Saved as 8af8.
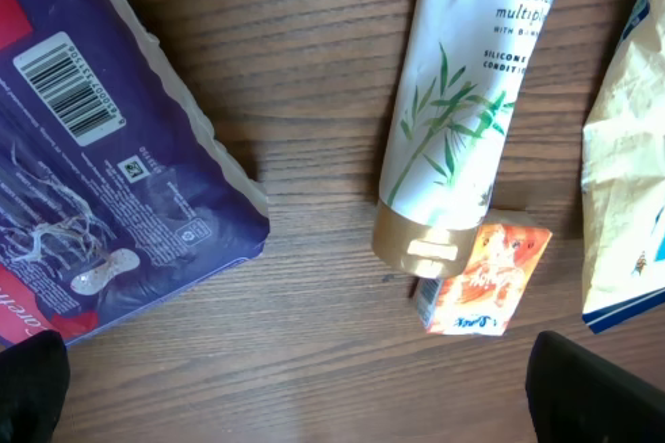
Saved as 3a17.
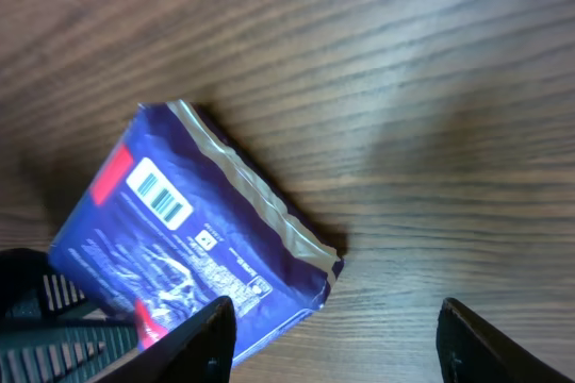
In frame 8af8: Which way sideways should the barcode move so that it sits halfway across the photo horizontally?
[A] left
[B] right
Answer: [B]
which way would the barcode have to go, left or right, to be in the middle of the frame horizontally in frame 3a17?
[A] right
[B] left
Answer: [A]
